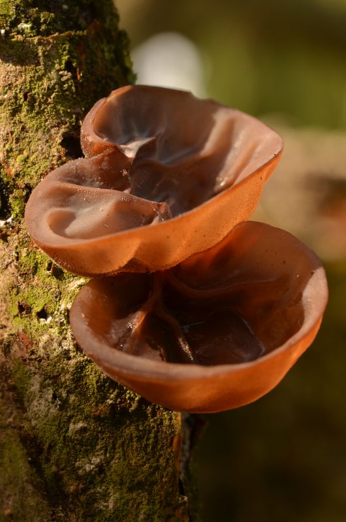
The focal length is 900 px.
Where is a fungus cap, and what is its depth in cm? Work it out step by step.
Pixel: (207, 322)
Endpoints: (87, 353), (326, 288)
Span in pixels = sqrt((326 - 87)^2 + (353 - 288)^2) = 248 px
True span: about 4.8 cm
Depth = focal length * true span / span in pixels = 900 * 4.8 / 248 = 17.4 cm
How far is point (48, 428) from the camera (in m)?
0.176
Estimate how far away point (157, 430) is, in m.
0.180
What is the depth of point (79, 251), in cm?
15.8
